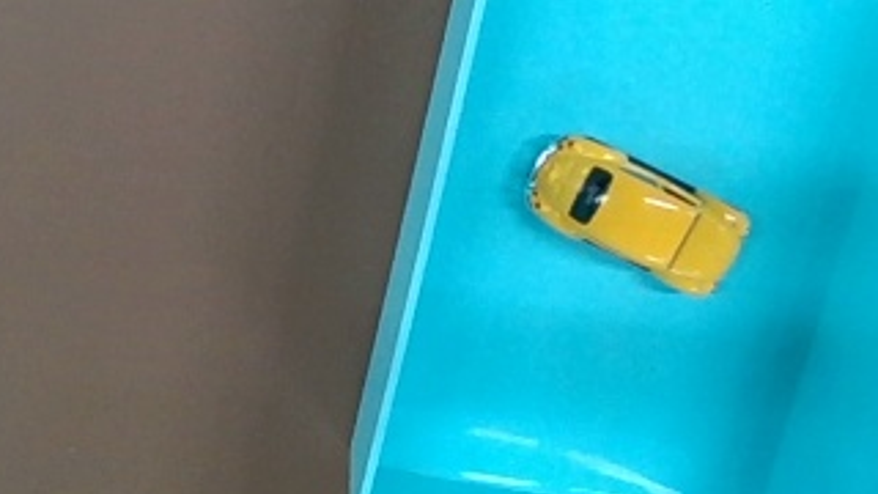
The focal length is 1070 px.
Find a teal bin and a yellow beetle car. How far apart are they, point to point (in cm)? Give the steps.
Teal bin: pixel (851, 61), depth: about 50.6 cm
Yellow beetle car: pixel (596, 193), depth: about 48.1 cm
Difference across the image: about 14.4 cm
Depth difference = 50.6 - 48.1 = 2.5 cm
Total distance = sqrt(difference across the image^2 + depth difference^2) = sqrt(14.4^2 + 2.5^2) = 14.6 cm
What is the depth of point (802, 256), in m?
0.527
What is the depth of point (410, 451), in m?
0.544
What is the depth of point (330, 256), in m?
0.521
